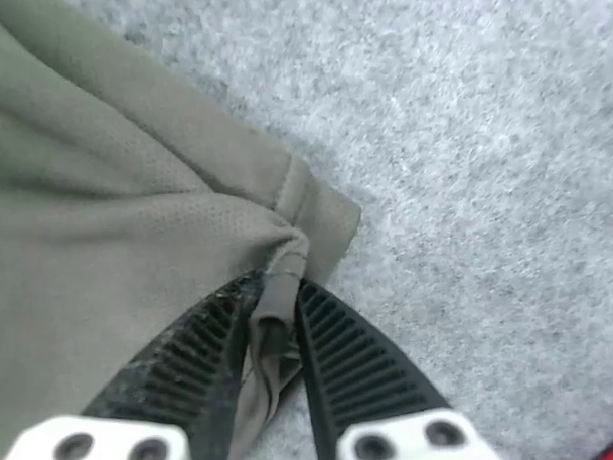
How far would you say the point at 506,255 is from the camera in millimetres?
149

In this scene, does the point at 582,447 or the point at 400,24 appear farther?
the point at 582,447

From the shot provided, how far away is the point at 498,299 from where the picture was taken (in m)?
0.155

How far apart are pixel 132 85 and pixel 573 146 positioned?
0.129 metres

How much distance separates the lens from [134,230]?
0.129m

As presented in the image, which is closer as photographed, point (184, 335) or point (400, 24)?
point (184, 335)

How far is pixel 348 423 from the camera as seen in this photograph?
82 millimetres

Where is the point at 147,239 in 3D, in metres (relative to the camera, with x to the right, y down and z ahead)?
(-0.045, 0.003, 0.131)

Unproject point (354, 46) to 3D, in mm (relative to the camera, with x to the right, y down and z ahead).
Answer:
(13, -51, 127)

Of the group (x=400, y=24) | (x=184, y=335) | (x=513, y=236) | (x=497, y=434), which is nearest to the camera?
(x=184, y=335)

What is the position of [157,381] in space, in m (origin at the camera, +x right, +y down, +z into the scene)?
(-0.028, 0.029, 0.087)

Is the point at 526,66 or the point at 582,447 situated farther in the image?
the point at 582,447

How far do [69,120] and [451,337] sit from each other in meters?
0.135

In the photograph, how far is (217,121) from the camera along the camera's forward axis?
0.124 m

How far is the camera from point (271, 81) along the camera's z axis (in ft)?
0.422

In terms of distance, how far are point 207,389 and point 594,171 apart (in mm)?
131

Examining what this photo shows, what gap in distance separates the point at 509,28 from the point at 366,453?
117 millimetres

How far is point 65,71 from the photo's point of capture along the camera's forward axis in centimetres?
11.7

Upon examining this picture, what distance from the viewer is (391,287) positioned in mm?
151

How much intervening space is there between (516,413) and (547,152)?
3.78 inches

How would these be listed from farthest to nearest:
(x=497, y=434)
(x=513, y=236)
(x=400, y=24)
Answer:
(x=497, y=434) > (x=513, y=236) > (x=400, y=24)

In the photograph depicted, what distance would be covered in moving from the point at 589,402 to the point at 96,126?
0.190 meters

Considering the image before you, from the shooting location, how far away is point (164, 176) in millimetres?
124
